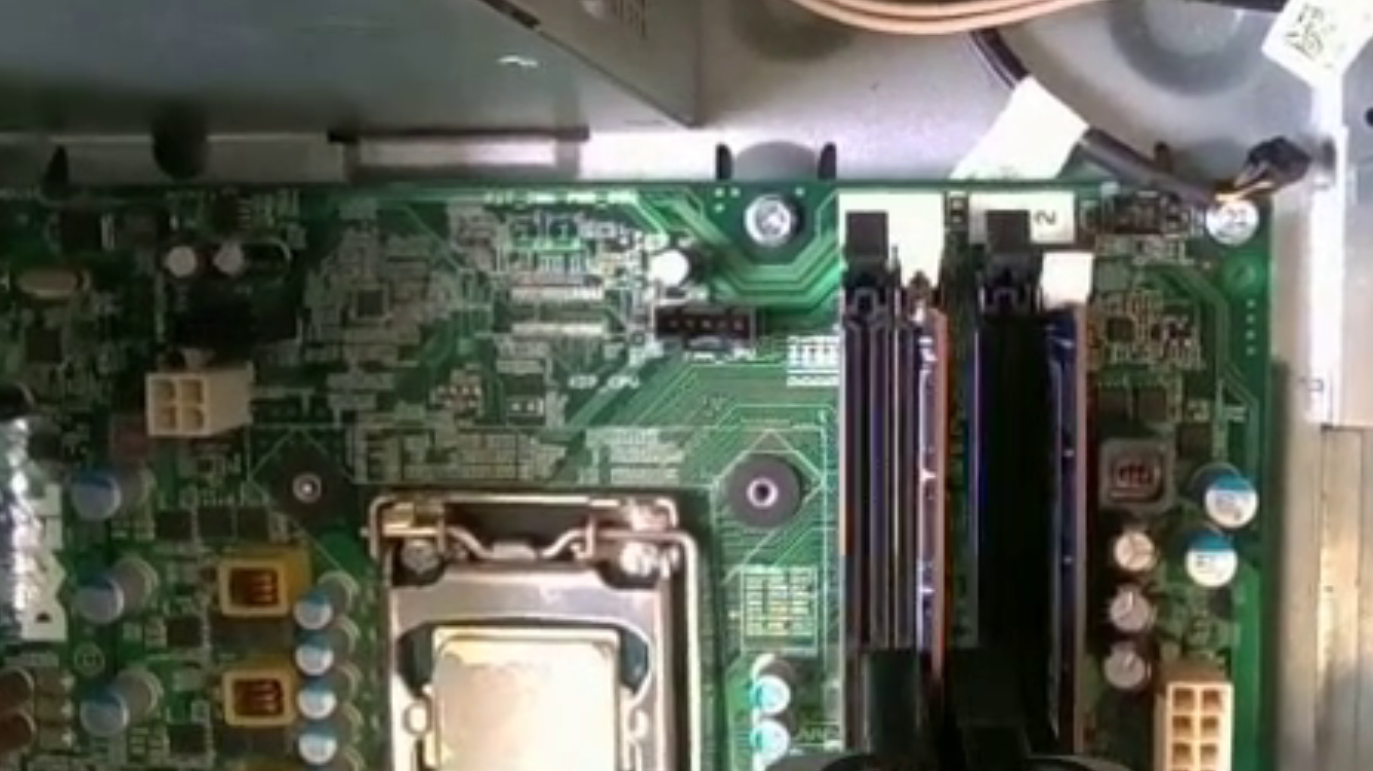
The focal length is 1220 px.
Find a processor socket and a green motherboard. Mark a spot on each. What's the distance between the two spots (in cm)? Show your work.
Processor socket: pixel (541, 615), depth ≈ 19.4 cm
Green motherboard: pixel (205, 448), depth ≈ 19.9 cm
Gap in the image plane ≈ 6.2 cm
Depth gap = 19.9 - 19.4 = 0.5 cm
Total distance = sqrt(gap in the image plane^2 + depth gap^2) = sqrt(6.2^2 + 0.5^2) = 6.2 cm
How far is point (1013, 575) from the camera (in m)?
0.18
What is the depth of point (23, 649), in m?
0.20
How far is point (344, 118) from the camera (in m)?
0.18
